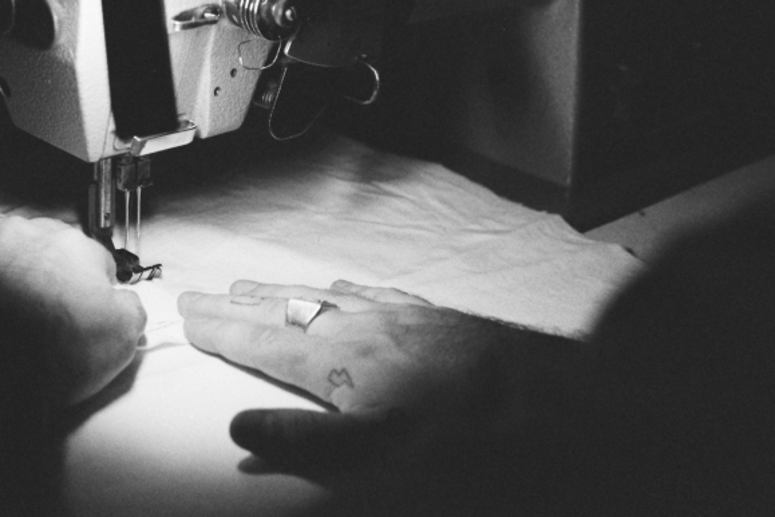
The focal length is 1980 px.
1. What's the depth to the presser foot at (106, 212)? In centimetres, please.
92.2 cm
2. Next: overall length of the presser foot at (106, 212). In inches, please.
2.3 in
